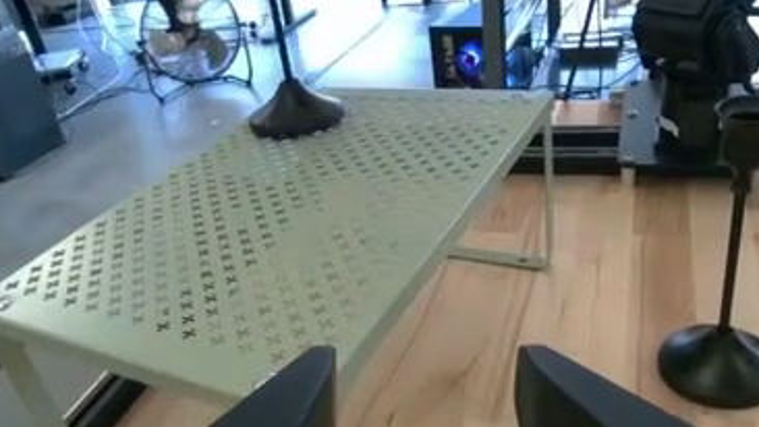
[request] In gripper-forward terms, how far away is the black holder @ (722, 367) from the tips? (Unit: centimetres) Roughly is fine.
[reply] 26 cm.
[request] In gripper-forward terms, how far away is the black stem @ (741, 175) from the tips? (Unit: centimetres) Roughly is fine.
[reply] 24 cm.
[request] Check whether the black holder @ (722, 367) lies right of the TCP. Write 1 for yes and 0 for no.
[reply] 1
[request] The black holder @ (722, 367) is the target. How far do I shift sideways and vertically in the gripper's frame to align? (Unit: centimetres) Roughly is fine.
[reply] Go 20 cm to the right and 14 cm down.
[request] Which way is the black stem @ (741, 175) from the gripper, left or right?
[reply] Pretty sure it's right.
